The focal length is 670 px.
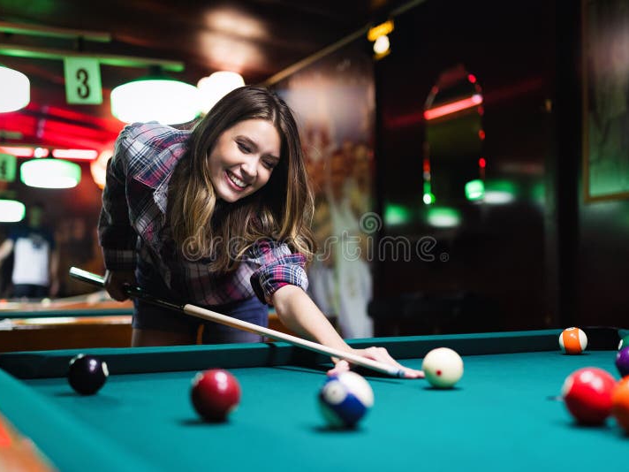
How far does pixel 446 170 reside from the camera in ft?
15.3

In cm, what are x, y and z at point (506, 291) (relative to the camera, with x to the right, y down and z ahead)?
(117, 34, 408)

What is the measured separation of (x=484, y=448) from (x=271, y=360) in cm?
86

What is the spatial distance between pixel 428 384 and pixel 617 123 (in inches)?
99.2

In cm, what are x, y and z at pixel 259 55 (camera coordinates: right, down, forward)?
(-53, -173, 641)

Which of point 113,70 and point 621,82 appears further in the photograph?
point 113,70

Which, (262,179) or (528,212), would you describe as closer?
(262,179)

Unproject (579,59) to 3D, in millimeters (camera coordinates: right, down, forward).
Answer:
(1438, -955, 3621)

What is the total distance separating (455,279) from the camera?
14.9 ft

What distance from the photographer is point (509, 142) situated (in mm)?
4049

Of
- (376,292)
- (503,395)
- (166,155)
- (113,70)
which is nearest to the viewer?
(503,395)

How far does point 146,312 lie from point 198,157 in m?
0.62

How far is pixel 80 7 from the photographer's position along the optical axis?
5.01 metres

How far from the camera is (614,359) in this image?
179cm

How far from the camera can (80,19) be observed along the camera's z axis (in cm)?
528

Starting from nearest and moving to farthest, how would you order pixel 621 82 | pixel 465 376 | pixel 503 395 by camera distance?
pixel 503 395, pixel 465 376, pixel 621 82

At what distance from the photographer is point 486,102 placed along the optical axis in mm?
4280

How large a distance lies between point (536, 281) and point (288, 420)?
3.14 meters

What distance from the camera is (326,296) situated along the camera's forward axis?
641 cm

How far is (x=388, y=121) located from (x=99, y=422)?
15.3 feet

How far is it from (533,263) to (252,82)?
4549 millimetres

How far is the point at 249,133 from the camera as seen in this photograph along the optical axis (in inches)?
82.6

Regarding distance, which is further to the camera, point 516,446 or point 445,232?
point 445,232
